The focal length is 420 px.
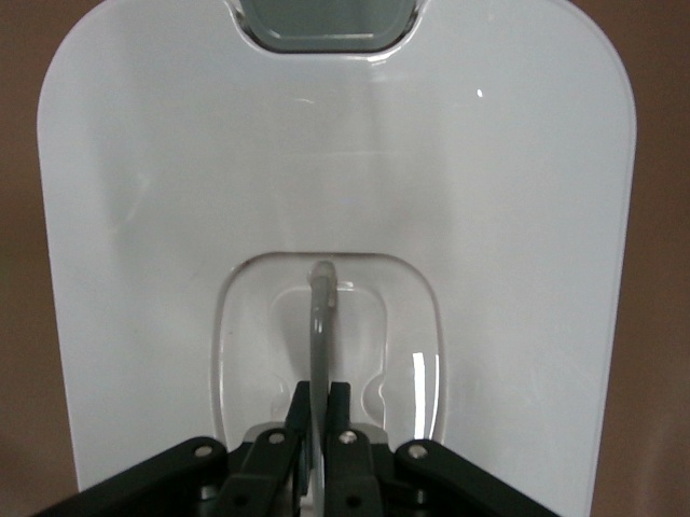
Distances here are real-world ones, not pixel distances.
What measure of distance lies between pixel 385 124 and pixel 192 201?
0.082 meters

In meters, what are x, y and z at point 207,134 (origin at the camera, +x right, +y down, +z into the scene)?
(-0.054, -0.050, 0.161)

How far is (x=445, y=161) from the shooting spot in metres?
0.155

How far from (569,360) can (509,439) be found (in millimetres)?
43

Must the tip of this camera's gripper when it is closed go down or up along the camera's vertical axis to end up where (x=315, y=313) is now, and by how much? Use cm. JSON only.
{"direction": "up", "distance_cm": 4.2}

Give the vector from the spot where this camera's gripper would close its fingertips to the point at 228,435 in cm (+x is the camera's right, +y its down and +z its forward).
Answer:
(-4.4, 1.6, 2.5)

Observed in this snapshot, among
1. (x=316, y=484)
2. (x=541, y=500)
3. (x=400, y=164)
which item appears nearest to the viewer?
(x=316, y=484)

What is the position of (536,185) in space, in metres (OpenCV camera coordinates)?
(0.070, -0.029, 0.154)

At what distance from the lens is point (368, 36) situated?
0.488ft

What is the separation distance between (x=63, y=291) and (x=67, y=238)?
2.3cm

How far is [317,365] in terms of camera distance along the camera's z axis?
15.5cm

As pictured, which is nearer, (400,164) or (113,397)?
(400,164)

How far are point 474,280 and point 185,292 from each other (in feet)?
0.390

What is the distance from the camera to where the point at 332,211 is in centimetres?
16.3

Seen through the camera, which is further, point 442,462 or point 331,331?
point 331,331

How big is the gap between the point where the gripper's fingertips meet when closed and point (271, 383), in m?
0.030

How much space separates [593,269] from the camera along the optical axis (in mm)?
159

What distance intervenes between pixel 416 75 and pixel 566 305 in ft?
0.343

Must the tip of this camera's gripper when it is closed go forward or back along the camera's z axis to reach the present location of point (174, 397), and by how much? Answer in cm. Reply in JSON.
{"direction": "forward", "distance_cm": 2.1}

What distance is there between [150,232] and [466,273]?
12.9 centimetres

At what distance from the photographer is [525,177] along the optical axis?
0.154 metres

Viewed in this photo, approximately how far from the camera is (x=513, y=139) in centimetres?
15.2

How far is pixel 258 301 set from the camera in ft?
0.575

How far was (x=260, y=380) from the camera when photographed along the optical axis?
182 millimetres

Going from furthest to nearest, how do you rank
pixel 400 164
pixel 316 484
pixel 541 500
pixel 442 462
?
pixel 541 500 → pixel 400 164 → pixel 316 484 → pixel 442 462

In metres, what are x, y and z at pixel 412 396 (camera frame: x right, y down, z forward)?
(0.027, 0.057, 0.176)

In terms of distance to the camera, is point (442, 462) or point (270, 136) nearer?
point (442, 462)
